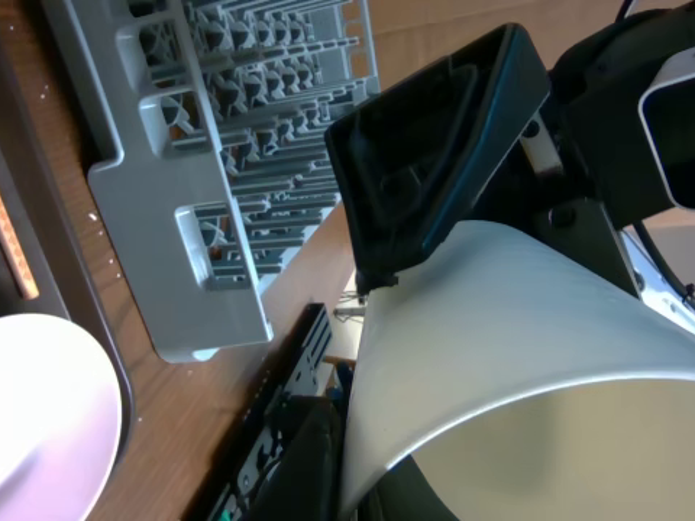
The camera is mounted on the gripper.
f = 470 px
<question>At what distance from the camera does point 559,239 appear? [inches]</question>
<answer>roughly 6 in</answer>
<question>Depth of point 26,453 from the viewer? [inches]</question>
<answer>roughly 10 in</answer>
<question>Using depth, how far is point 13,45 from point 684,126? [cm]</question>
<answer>roughly 32 cm</answer>
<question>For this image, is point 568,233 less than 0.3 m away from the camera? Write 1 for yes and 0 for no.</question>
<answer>1</answer>
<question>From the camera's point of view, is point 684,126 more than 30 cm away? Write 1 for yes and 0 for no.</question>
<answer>0</answer>
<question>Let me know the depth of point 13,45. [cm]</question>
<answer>roughly 26 cm</answer>
